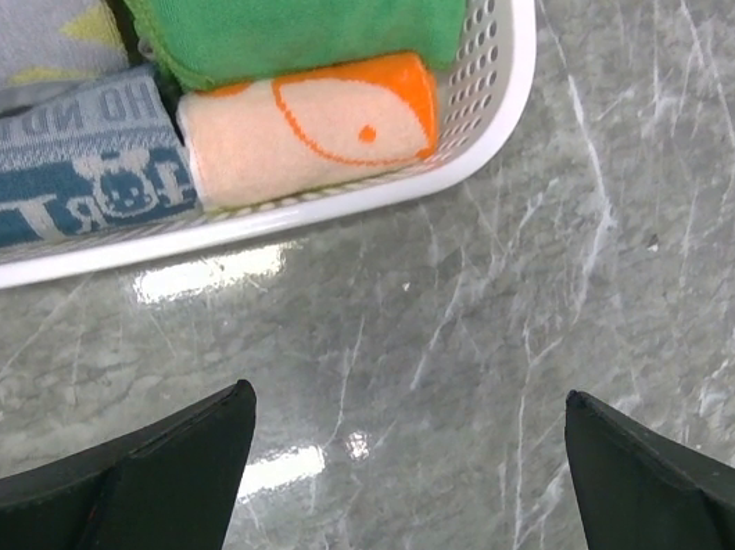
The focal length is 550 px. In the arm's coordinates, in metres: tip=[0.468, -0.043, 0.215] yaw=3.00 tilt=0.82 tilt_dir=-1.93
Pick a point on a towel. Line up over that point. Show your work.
Towel: pixel (266, 139)
Where the gripper would land: (350, 336)
Offset right in the picture ≈ -0.045 m
Offset up in the picture ≈ 0.103 m
Picture right, in the arm's axes = (cos(yaw), sin(yaw)) = (cos(3.00), sin(3.00)) = (-0.990, 0.141)
Picture up, in the arm's axes = (-sin(yaw), cos(yaw)) = (-0.141, -0.990)
Move = offset right * picture right + offset up * picture up = -0.045 * (-0.990, 0.141) + 0.103 * (-0.141, -0.990) = (0.030, -0.108) m
Target = tip + move = (0.468, -0.043) + (0.030, -0.108) = (0.498, -0.151) m
Distance to move = sqrt(0.030^2 + (-0.108)^2) = 0.112 m
Lined up already (within 0.02 m)? 0.112 >= 0.02, so no
